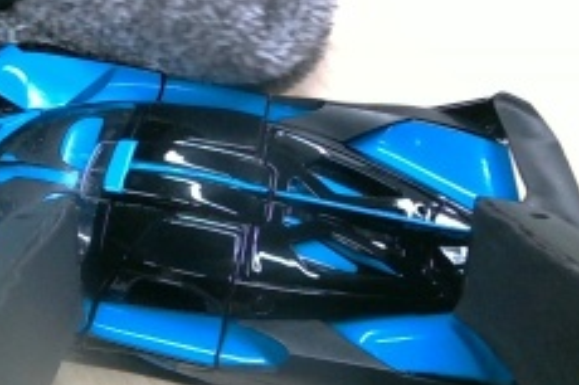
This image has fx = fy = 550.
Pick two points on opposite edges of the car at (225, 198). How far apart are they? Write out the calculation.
Physical size ~ 5.4 cm
Endpoints: (207, 380), (237, 90)
Size in pixels = sqrt((237 - 207)**2 + (380 - 90)**2) = 292 px
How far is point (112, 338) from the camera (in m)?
0.088
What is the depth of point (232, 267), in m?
0.087
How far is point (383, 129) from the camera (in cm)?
10.1
